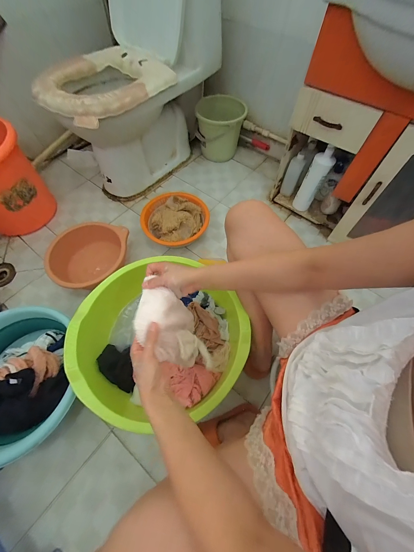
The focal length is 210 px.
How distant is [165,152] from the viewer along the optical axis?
1004 millimetres

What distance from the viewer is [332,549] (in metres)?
0.284

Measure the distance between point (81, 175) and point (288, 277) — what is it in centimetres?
113.5

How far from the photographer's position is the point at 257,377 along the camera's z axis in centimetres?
65.0

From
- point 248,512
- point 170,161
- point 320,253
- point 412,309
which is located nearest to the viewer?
point 412,309

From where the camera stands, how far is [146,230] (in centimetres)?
79.1

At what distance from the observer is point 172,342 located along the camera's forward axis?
426mm

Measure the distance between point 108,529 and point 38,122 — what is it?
1522 millimetres

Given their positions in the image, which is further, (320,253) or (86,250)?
(86,250)

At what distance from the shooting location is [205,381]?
0.552 metres

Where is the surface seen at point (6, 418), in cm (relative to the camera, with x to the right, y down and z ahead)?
(-47.3, 33.6, 49.8)

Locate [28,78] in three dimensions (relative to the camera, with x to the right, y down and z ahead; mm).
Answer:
(-751, -832, 892)

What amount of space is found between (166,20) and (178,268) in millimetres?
961

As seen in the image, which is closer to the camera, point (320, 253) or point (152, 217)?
point (320, 253)

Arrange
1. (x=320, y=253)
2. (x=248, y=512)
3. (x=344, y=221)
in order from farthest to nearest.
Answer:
(x=344, y=221), (x=320, y=253), (x=248, y=512)

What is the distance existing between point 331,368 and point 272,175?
106.5 cm

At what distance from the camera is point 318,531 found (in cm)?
28.5

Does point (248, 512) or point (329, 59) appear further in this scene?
point (329, 59)

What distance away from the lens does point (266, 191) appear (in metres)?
0.994

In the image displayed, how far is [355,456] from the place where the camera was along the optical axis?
0.640 feet

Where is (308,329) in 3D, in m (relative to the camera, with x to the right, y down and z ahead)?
(0.204, 0.108, 0.425)

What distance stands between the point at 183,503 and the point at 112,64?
119.6cm

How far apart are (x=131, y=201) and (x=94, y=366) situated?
72.4 cm
